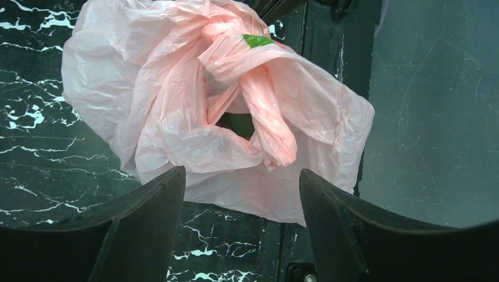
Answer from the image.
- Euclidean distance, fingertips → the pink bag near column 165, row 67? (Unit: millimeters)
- 97 mm
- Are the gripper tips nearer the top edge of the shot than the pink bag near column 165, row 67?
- no
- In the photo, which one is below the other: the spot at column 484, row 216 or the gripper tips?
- the spot at column 484, row 216
